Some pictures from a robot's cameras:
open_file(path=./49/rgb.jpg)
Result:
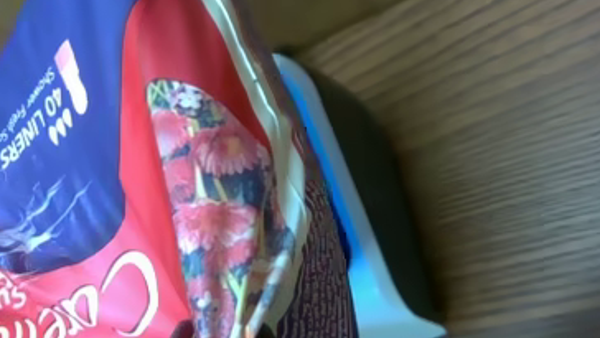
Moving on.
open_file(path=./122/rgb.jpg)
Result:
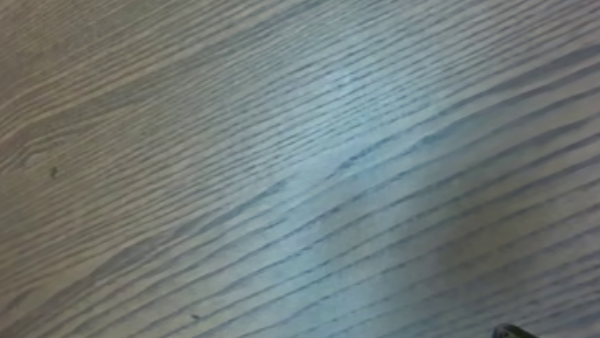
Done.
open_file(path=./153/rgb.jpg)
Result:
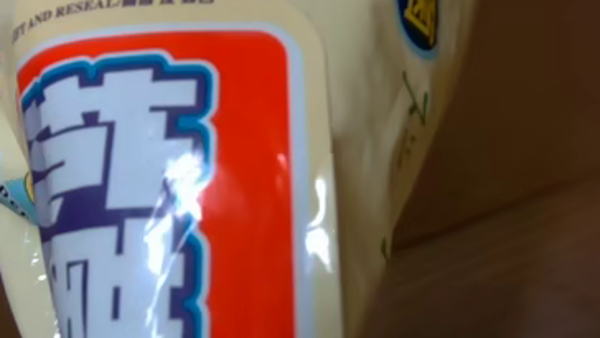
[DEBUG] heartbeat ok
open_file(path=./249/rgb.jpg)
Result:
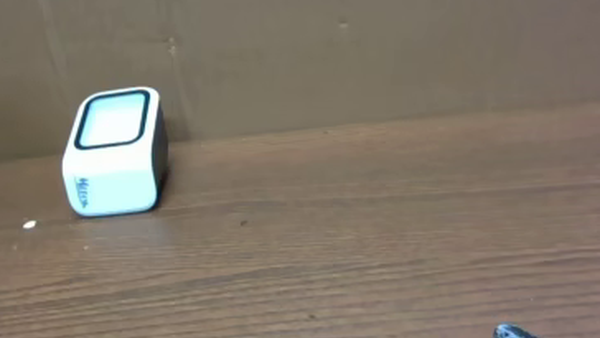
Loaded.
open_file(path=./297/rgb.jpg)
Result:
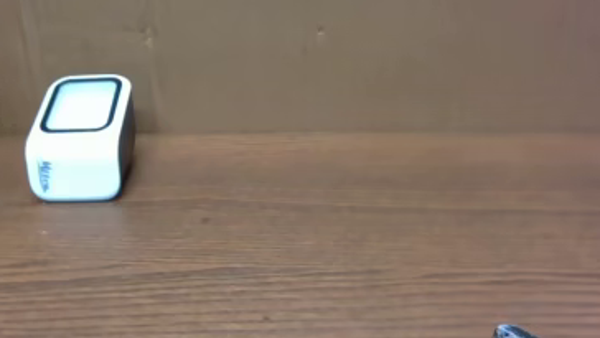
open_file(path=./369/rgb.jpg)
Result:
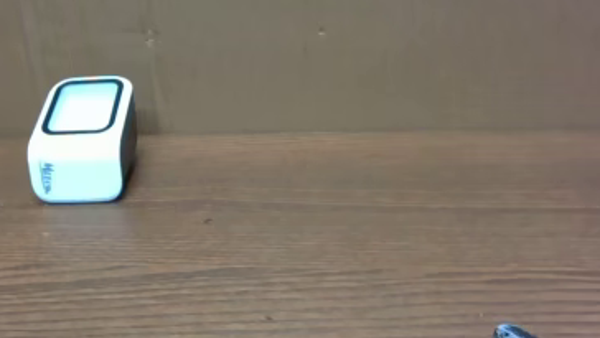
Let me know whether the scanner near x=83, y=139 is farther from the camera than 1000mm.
nope
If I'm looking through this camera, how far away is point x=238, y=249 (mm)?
430
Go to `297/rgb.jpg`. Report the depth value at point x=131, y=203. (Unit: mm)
491
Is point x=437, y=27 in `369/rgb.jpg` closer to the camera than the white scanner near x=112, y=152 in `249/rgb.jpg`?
nope
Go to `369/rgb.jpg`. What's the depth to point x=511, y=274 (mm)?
405
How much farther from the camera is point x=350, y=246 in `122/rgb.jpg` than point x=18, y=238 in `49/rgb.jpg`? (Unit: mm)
172
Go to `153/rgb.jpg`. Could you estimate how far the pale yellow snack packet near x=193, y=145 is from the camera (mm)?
55
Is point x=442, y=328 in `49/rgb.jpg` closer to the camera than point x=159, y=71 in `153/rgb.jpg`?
nope
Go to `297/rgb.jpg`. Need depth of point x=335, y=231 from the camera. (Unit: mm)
453
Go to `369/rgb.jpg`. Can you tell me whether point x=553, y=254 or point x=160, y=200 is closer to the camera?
point x=553, y=254
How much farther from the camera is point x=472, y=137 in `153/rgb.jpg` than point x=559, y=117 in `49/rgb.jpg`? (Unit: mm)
100
